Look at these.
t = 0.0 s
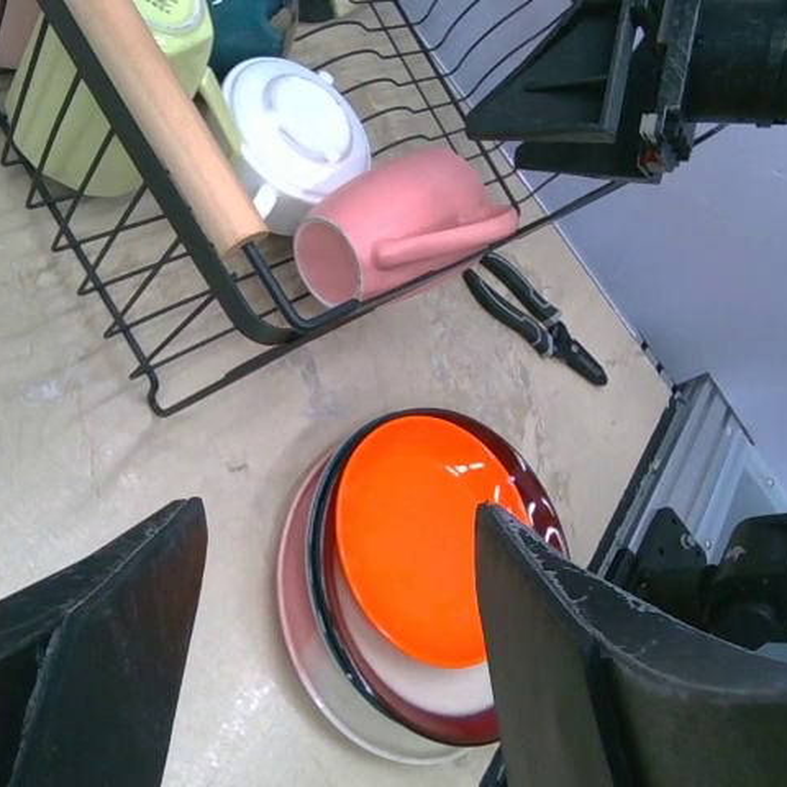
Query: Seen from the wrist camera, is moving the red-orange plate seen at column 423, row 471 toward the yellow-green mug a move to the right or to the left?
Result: left
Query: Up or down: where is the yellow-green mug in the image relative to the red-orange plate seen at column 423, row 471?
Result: up
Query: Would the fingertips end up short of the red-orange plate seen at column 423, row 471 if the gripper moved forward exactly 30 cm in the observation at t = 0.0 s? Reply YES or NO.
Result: NO
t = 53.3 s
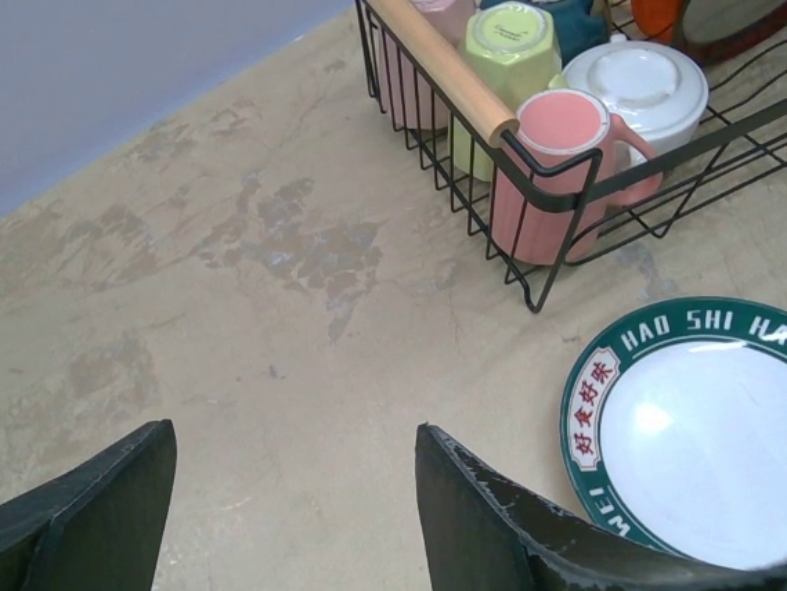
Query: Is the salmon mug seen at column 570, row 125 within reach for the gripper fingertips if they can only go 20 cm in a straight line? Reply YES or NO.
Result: NO
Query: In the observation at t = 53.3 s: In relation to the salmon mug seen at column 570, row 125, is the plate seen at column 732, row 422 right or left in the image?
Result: right
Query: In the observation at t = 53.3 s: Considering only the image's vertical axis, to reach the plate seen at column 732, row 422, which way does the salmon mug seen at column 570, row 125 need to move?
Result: down
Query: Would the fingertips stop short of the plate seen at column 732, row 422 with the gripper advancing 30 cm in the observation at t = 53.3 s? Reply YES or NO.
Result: NO
